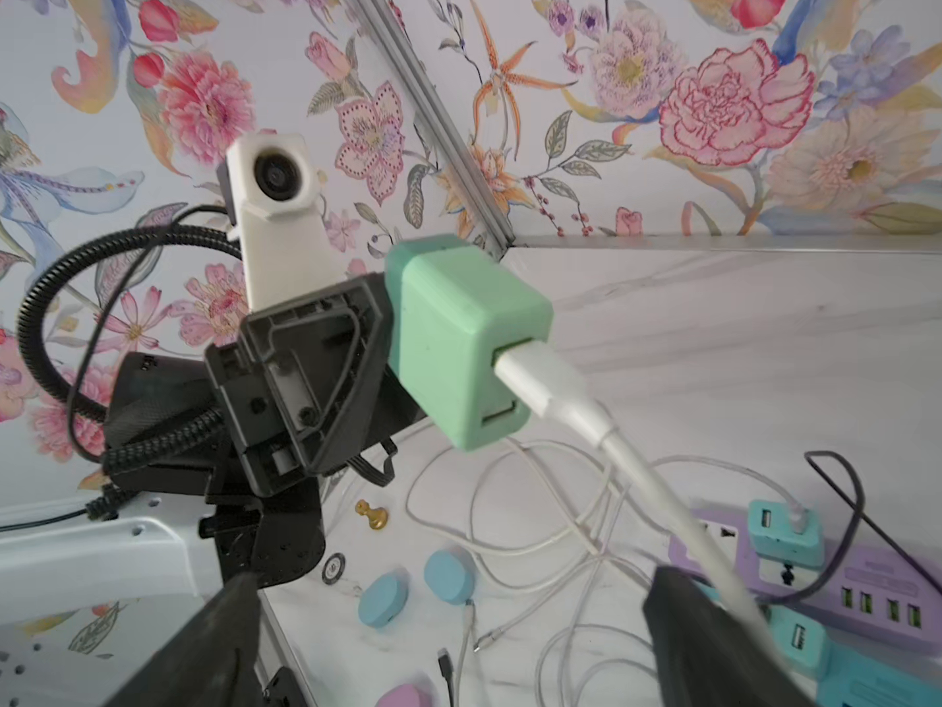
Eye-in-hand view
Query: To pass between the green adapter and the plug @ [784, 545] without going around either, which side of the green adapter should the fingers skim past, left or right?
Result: right
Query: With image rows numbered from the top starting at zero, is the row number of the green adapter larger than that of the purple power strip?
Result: no
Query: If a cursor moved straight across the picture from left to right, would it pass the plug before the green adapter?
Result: no
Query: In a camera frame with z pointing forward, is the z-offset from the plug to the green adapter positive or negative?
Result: negative
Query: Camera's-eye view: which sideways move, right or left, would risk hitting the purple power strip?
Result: right
